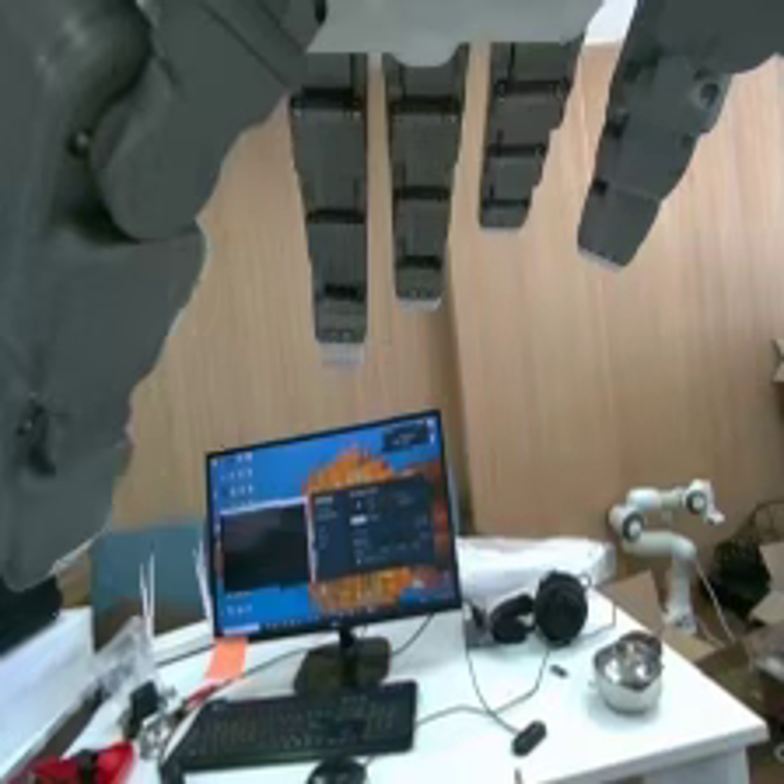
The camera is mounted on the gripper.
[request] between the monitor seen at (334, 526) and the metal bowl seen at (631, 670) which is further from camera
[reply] The monitor
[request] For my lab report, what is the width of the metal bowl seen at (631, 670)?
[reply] 9.9 cm
